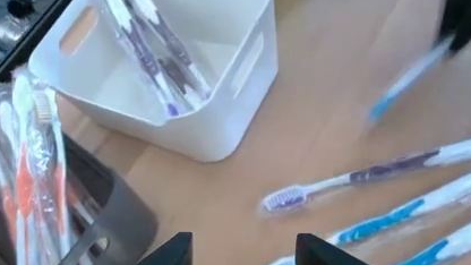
how far the blue-and-white toothbrush at column 461, row 242 from gripper fingers
Reply in plain English. Answer: The blue-and-white toothbrush at column 461, row 242 sits 7.6 inches from the gripper's fingertips.
